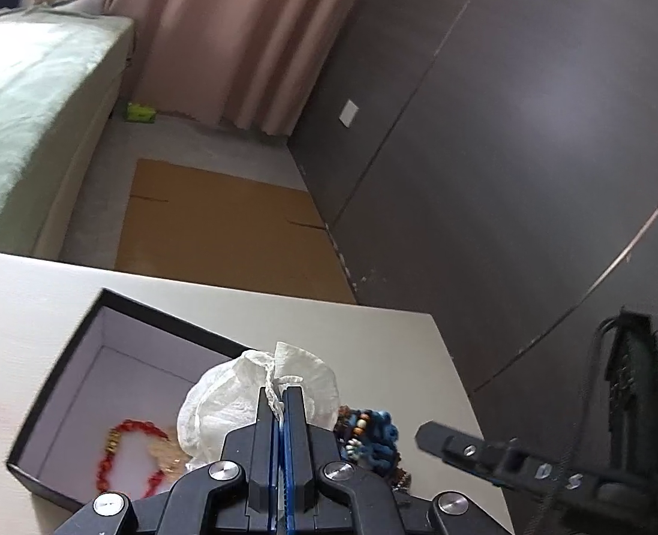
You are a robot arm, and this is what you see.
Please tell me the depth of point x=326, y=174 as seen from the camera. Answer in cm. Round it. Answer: 134
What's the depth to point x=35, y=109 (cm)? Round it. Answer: 37
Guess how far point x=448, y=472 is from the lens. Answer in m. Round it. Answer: 0.27
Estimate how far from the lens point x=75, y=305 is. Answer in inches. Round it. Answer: 9
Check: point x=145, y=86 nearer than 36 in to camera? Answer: No.
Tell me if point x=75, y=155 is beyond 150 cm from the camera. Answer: No.
